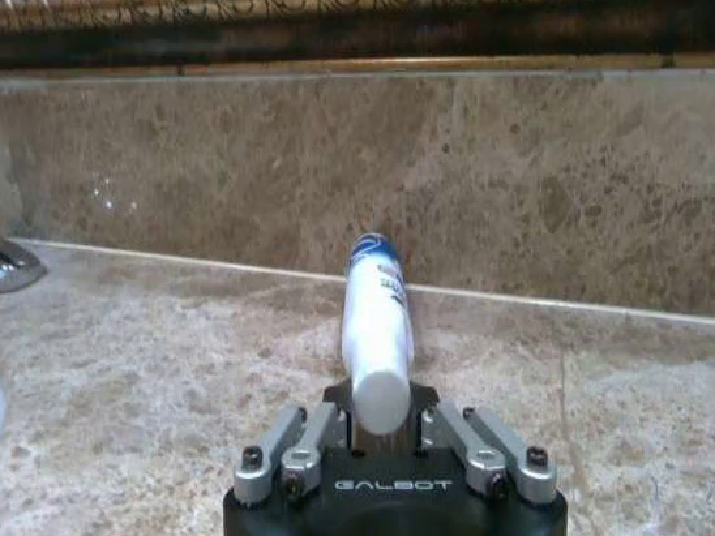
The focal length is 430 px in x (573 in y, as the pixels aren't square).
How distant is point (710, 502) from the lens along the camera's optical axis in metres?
0.182

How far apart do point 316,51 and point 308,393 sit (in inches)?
7.38

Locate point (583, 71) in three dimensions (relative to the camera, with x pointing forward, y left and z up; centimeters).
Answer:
(26.8, -14.4, 9.4)

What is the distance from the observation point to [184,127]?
0.359 metres

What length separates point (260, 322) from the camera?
0.306m

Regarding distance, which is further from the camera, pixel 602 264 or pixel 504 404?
pixel 602 264

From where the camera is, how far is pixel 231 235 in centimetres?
37.2

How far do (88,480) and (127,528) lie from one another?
3.7 cm

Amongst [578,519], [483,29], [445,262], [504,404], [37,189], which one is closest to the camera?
[578,519]

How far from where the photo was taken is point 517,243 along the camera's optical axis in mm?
304

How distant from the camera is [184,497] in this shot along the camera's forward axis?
0.193 m

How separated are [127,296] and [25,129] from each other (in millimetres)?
191

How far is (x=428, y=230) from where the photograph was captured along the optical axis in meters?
0.321

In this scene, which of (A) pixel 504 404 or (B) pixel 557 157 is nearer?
(A) pixel 504 404

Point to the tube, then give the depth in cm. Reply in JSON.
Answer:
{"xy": [372, 320], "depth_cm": 22.1}

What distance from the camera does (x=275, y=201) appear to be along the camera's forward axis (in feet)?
1.153

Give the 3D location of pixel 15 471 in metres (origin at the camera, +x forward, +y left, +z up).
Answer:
(0.208, 0.168, -0.075)

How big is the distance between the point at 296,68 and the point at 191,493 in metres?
0.231
